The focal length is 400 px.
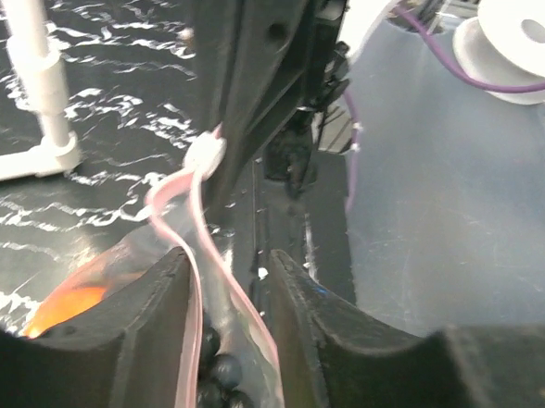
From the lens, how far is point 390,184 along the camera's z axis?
57.6cm

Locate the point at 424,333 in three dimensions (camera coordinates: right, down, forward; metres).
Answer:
(0.180, 0.155, 0.495)

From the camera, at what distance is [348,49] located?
0.44 meters

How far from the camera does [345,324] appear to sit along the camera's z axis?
78 mm

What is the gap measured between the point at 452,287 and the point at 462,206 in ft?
0.42

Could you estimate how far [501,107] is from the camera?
0.71 meters

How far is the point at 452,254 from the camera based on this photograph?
55.5 centimetres

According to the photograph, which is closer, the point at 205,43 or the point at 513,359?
the point at 513,359

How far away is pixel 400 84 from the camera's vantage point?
2.199 ft

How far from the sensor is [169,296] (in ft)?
0.34

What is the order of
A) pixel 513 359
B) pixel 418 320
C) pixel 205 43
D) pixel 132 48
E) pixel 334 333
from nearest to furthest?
1. pixel 513 359
2. pixel 334 333
3. pixel 205 43
4. pixel 418 320
5. pixel 132 48

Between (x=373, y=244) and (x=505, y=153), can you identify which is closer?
(x=373, y=244)

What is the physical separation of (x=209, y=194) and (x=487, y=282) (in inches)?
19.80

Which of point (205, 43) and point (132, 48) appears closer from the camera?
point (205, 43)

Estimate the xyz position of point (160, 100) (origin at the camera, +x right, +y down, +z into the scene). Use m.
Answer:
(-0.151, -0.140, 0.528)

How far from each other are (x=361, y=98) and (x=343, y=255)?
0.863 feet

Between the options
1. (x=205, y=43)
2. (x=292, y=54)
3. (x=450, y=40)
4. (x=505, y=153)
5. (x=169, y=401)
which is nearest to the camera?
(x=169, y=401)

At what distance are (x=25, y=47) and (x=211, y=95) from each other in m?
0.22

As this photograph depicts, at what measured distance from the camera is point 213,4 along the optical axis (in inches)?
5.64

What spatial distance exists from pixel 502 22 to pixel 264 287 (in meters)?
0.60

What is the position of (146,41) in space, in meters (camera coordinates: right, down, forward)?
(-0.182, -0.236, 0.564)

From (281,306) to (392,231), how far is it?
457mm

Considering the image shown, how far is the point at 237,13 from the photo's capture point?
14.5 centimetres
